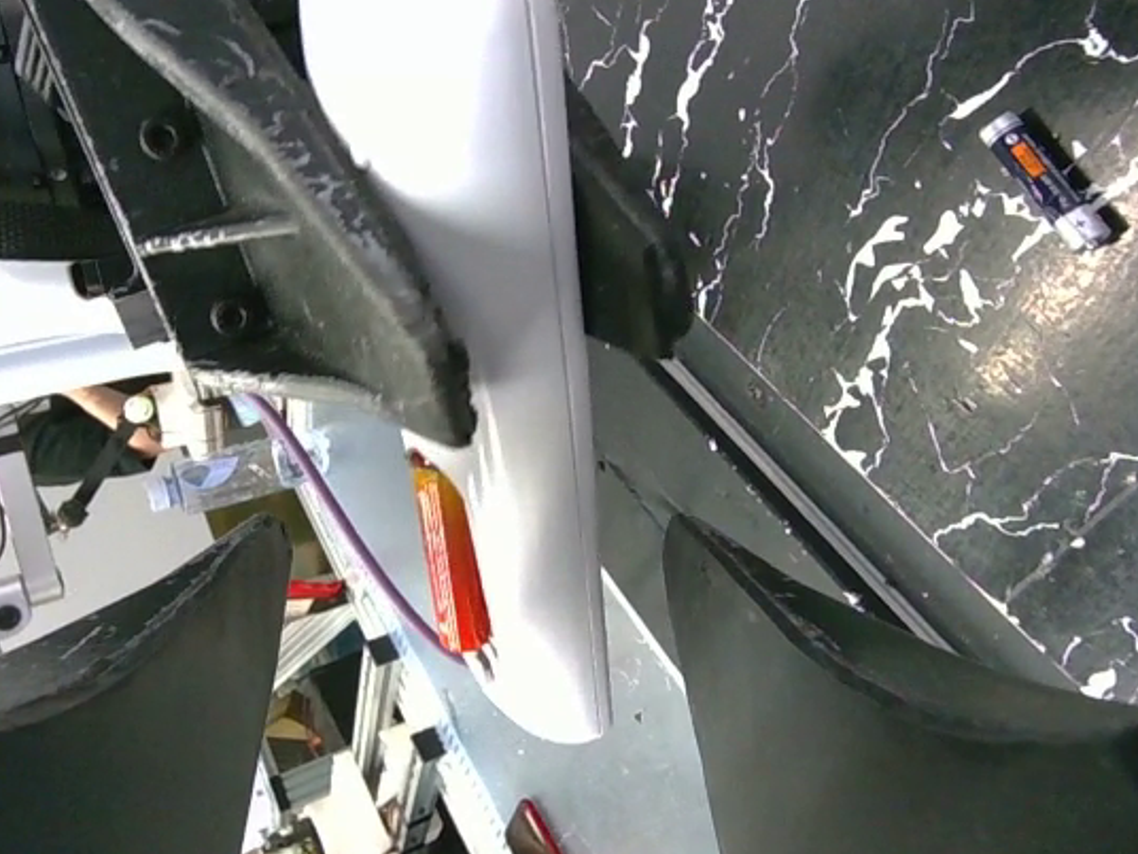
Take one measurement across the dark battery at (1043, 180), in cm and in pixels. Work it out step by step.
Actual size ≈ 4.3 cm
Opposite edges: (994, 121), (1097, 245)
Size in the image = sqrt((1097 - 994)^2 + (245 - 121)^2) = 161 px
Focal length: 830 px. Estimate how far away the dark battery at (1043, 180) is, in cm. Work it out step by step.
Depth = focal length * actual size / size in the image = 830 * 4.3 / 161 = 22.2 cm
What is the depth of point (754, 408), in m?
0.343
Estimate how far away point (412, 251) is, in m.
0.089
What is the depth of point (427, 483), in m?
0.131
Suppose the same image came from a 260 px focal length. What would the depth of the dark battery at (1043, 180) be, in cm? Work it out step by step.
Depth = focal length * actual size / size in the image = 260 * 4.3 / 161 = 6.9 cm
